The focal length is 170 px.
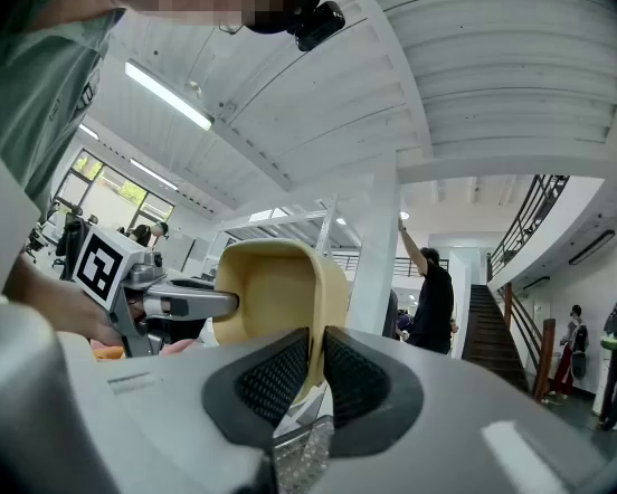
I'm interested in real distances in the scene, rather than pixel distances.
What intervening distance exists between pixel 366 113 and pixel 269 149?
3.980 feet

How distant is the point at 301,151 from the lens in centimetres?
181.5

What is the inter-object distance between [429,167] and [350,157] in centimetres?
83.0

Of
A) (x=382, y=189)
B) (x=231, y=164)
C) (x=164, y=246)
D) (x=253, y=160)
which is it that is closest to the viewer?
(x=382, y=189)

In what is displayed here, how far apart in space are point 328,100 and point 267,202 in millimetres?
1887

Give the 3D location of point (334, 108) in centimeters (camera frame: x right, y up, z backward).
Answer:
(21.0, 120.4, -121.5)

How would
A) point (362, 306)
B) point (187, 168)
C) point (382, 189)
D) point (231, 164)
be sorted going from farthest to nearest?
point (187, 168)
point (231, 164)
point (382, 189)
point (362, 306)

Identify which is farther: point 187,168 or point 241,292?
point 187,168

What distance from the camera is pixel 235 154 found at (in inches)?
85.38

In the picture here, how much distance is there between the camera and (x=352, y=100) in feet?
3.575

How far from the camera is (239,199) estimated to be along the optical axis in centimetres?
347.6

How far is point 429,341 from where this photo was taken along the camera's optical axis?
3.178 feet

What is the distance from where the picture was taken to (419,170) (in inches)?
49.07

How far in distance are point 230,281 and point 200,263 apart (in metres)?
5.338

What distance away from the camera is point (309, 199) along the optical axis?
2.147 metres

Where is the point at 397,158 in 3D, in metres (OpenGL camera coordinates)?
(0.837, 0.857, -1.373)

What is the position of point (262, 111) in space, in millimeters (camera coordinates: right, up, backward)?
(-486, 1361, -1410)

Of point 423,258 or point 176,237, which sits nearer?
point 423,258

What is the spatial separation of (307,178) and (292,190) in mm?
302

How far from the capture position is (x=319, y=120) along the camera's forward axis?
1.368 metres

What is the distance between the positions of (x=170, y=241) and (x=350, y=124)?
4.993m

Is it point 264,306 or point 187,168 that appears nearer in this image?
point 264,306

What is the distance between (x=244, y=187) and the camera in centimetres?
295.7
